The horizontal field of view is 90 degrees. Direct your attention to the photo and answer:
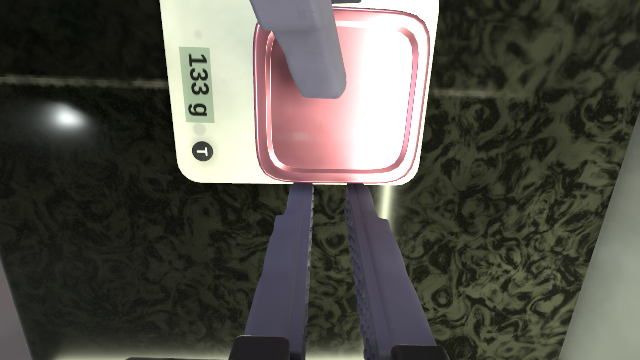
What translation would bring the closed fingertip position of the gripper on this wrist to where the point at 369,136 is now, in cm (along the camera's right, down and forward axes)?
(1.8, -2.9, -2.0)

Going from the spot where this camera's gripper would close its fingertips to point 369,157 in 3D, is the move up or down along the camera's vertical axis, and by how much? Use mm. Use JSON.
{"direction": "up", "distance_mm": 19}

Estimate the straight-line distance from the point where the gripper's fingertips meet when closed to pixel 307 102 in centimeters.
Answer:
5.1

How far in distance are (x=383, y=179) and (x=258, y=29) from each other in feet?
0.28

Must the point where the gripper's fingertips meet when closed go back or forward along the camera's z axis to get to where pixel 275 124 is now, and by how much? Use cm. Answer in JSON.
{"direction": "back", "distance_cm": 2.4}

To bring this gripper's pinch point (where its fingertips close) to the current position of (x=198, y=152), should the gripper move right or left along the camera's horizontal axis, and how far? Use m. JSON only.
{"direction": "left", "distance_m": 0.111}

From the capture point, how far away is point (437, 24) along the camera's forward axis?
276 mm

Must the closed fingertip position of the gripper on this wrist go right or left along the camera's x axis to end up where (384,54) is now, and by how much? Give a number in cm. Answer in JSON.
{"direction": "right", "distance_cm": 2.3}

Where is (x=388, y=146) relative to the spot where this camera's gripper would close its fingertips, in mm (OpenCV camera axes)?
(27, -24, -18)

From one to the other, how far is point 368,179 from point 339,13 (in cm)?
7.3

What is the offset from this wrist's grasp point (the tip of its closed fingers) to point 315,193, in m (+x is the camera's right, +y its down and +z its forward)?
(-0.009, 0.005, 0.151)

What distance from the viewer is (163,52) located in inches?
10.74

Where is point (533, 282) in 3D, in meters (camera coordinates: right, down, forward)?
(0.243, 0.117, 0.364)

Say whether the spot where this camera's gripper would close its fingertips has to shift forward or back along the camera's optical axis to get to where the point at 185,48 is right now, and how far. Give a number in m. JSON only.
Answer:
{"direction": "forward", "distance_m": 0.088}

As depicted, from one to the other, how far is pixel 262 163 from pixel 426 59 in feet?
0.28

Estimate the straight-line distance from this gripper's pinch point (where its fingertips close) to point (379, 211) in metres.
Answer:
0.17

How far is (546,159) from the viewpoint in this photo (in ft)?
1.05

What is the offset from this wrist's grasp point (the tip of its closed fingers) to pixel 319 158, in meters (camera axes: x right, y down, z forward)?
(-0.005, -0.019, -0.018)

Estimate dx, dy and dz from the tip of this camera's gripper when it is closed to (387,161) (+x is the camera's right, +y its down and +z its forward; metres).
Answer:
(0.027, -0.017, -0.015)

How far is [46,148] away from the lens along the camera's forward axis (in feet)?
0.96
